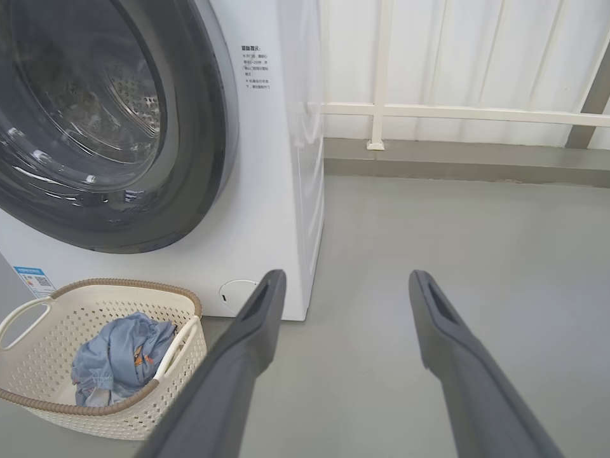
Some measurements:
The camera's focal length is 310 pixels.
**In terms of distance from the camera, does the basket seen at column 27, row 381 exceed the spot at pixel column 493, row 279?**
nope

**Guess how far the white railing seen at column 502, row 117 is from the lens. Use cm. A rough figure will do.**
107 centimeters

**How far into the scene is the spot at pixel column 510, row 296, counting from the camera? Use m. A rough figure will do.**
0.66 meters

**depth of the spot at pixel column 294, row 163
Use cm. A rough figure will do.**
45 centimeters

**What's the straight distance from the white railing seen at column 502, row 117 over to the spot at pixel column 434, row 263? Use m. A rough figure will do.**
0.70 meters

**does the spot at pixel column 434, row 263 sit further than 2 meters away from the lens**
nope

